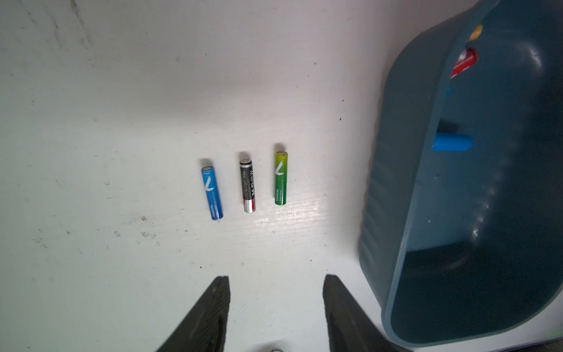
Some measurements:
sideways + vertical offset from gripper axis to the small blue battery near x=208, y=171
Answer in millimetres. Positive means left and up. 55, 20
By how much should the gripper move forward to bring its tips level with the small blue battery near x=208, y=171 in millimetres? 75
